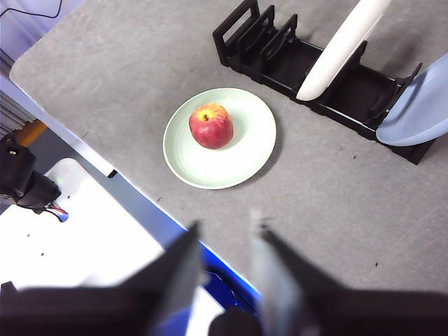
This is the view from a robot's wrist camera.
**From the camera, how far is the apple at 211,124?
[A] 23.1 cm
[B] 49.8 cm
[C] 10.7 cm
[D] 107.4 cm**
[B] 49.8 cm

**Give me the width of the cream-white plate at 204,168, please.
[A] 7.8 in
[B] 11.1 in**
[A] 7.8 in

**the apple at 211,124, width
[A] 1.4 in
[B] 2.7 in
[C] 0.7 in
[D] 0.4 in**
[B] 2.7 in

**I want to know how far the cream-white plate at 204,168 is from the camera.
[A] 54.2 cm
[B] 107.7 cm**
[A] 54.2 cm

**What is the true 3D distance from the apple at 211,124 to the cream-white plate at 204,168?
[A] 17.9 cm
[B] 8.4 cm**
[B] 8.4 cm

